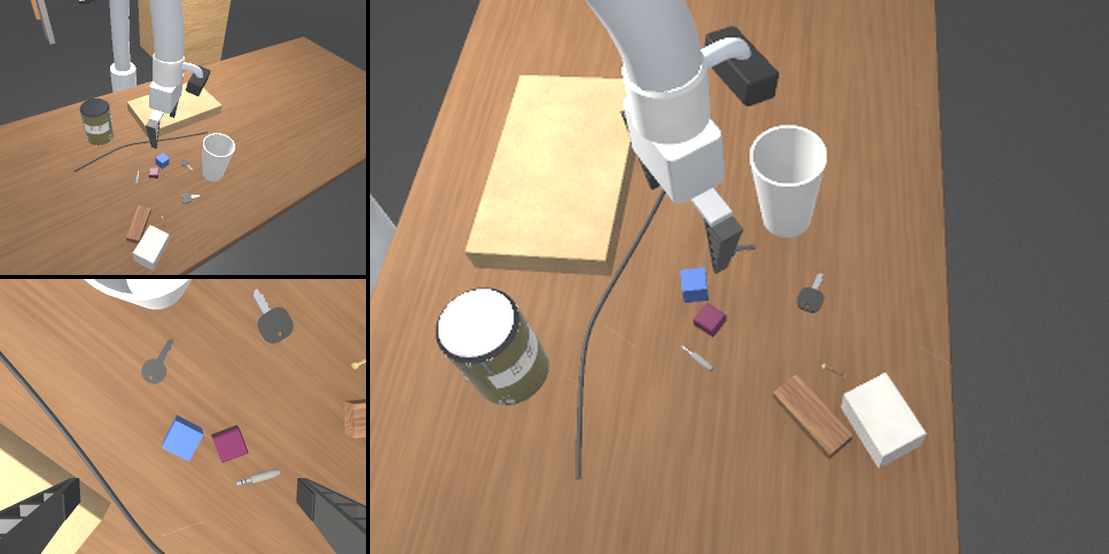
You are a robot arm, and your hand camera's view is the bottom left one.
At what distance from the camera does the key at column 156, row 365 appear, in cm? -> Approximately 26.3 centimetres.
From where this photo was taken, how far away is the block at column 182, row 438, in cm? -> I'd estimate 25.1 centimetres.
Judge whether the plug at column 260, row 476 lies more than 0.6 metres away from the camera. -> No.
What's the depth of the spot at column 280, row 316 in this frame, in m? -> 0.255 metres, roughly.
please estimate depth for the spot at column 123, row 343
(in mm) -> Somewhere near 262 millimetres.
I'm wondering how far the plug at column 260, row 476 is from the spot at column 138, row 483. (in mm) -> About 110 millimetres, straight-line.
